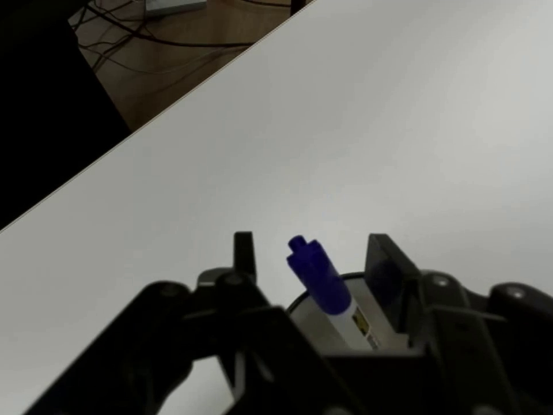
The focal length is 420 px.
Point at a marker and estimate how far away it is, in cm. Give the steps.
Position in the image: (310, 263)
Edge pixels: (318, 304), (346, 285)
Span in pixels = sqrt((346 - 318)^2 + (304 - 285)^2) = 34 px
Physical span: about 1.5 cm
Depth = focal length * physical span / span in pixels = 420 * 1.5 / 34 = 18.5 cm
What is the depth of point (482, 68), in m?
0.330
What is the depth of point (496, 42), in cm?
33.8
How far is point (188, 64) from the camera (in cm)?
117.8
